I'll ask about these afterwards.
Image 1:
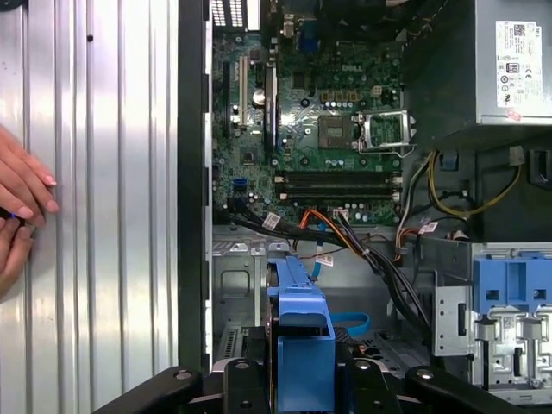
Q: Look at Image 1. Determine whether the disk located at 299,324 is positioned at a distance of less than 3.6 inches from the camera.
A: Nope
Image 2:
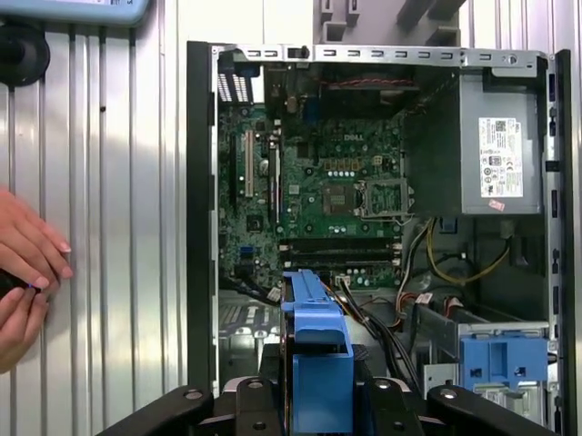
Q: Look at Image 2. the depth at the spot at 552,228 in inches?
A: It's 13 inches away.
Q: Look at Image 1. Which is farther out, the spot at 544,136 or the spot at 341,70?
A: The spot at 341,70, I'd say.
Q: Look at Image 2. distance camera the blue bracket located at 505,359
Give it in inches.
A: It's roughly 13 inches from the lens.
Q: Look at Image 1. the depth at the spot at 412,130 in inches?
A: Around 16 inches.
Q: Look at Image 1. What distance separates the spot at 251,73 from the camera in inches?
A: I'd say 17 inches.
